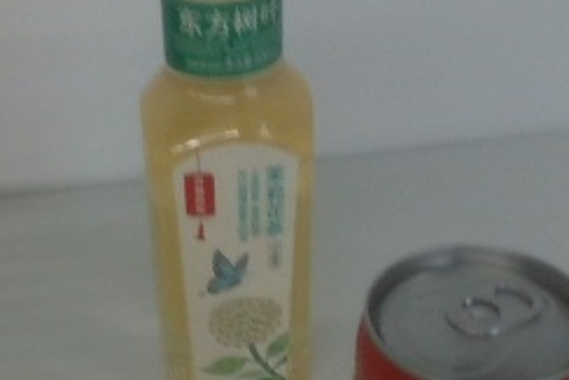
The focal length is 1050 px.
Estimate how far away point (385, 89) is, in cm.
55.4
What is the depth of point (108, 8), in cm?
50.8
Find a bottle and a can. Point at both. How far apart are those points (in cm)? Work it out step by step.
Bottle: pixel (229, 103), depth ≈ 35.0 cm
Can: pixel (476, 348), depth ≈ 24.5 cm
Difference in the image plane ≈ 9.5 cm
Depth difference = 35.0 - 24.5 = 10.5 cm
Distance = √(difference in the image plane² + depth difference²) = √(9.5² + 10.5²) = 14.2 cm
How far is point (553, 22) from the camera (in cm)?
54.2
